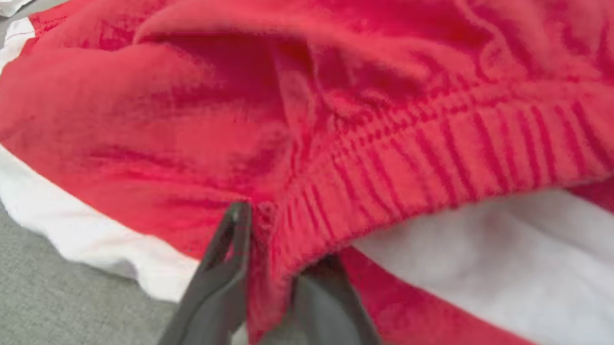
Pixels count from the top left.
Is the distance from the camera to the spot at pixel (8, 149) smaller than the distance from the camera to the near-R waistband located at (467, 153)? nope
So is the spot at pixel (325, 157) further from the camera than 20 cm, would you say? nope
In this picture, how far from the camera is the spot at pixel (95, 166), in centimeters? about 12.8 cm
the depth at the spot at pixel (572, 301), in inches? about 3.4 in
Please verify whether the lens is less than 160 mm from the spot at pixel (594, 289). yep
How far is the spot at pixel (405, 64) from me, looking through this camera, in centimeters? about 8.7 cm
